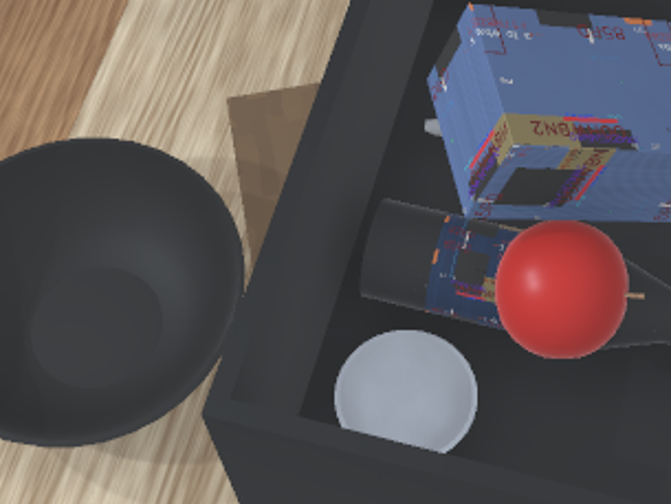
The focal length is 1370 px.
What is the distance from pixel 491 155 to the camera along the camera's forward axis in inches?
26.66

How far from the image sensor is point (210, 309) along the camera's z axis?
823 millimetres

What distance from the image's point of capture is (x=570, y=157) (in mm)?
674

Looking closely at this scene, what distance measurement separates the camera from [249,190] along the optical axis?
2.889ft

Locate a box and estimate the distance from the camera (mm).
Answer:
(603,117), 686 mm

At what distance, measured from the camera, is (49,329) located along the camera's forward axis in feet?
2.768

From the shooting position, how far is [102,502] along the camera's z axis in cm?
79.5

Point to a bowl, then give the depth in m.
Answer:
[408, 390], 0.806 m

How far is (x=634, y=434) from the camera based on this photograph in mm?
789

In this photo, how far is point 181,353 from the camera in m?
0.823
